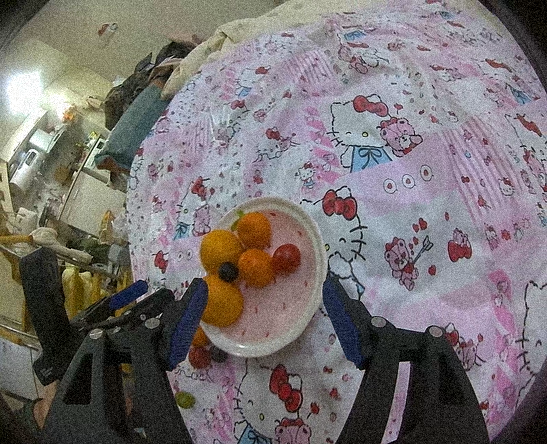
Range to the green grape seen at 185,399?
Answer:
21.9 centimeters.
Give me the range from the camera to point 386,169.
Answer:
19.5 centimeters.
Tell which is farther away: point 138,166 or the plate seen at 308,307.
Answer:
Point 138,166.
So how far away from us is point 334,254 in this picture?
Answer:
20.3 centimeters.
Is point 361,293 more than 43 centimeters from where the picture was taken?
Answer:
Nope.
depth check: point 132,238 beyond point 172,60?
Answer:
Nope.
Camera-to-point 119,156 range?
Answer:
44.6 centimeters.
